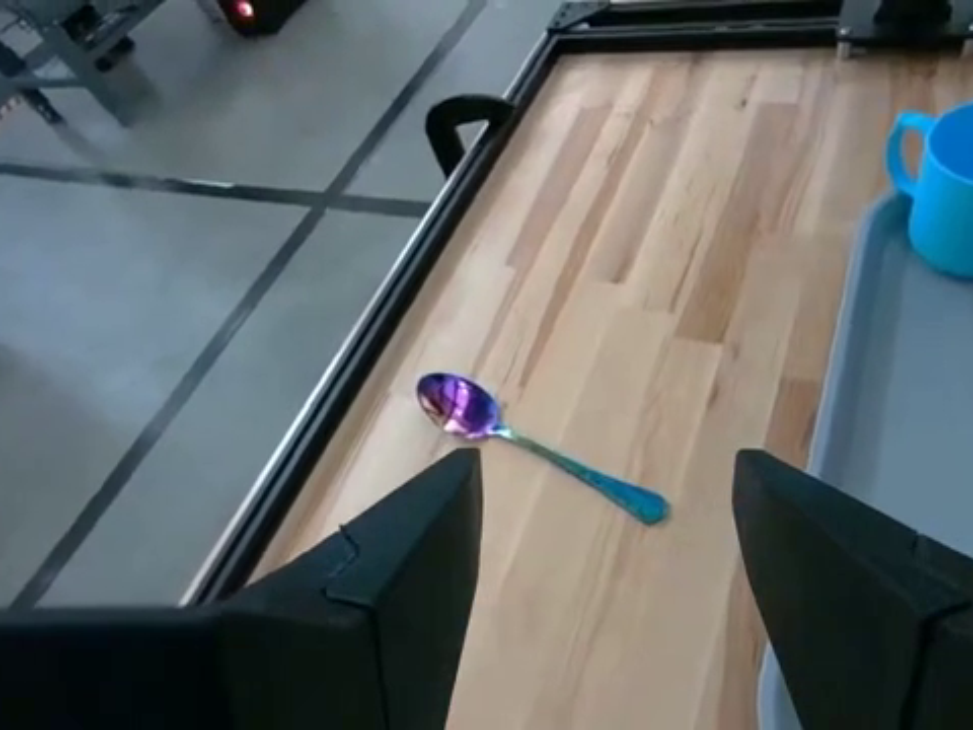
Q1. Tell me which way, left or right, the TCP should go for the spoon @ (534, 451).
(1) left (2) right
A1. (1)

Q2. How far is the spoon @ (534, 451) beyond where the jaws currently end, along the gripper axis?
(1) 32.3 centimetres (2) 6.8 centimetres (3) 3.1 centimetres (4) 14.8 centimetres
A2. (1)

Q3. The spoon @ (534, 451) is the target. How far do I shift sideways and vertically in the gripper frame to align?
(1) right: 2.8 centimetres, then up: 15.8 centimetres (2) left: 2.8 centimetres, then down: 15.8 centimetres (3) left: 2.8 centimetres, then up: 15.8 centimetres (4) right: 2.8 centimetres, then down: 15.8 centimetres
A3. (2)

